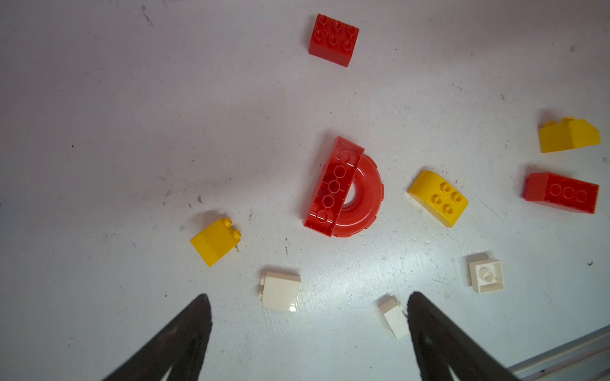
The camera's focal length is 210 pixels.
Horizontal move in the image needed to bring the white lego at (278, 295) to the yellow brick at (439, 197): right.
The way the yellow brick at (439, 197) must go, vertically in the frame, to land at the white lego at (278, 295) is down.
